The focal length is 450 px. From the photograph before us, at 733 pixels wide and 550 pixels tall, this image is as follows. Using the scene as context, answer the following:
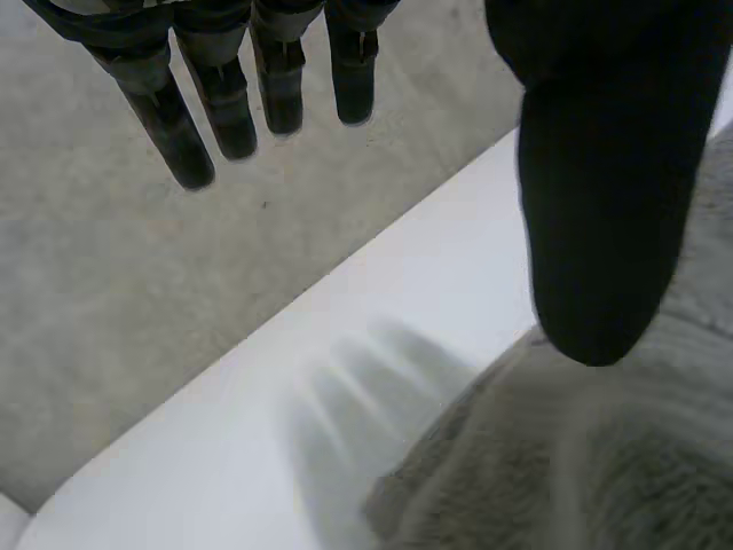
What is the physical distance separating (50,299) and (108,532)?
22.0 cm

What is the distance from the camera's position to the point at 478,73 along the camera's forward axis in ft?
1.756

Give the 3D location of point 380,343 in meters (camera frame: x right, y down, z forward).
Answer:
(0.009, 0.046, 0.323)

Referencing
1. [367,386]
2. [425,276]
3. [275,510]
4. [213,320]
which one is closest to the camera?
[275,510]

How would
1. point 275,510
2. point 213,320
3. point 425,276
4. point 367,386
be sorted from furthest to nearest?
point 213,320 > point 425,276 > point 367,386 > point 275,510

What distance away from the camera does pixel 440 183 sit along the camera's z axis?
0.538 metres

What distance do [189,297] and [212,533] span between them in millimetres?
260

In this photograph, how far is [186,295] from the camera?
457 mm

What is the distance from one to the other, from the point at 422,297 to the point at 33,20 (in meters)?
0.405

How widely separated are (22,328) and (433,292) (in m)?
0.377

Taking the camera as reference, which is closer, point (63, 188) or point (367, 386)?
point (367, 386)

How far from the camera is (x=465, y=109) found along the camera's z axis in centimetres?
53.7

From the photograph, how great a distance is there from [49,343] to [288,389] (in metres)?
0.254

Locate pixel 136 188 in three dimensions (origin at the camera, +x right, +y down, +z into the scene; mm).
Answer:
(-221, -86, 428)

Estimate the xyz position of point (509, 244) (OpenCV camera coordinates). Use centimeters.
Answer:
(10.5, -2.5, 33.5)

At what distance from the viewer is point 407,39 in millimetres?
499

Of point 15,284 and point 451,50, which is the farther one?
point 451,50

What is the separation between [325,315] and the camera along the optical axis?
41.5cm

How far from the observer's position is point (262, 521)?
237 millimetres

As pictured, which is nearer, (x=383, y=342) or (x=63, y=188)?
(x=383, y=342)

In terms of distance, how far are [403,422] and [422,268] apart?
0.538ft

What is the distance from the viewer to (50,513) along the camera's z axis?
397 millimetres

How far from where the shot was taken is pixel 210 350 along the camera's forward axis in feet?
1.550
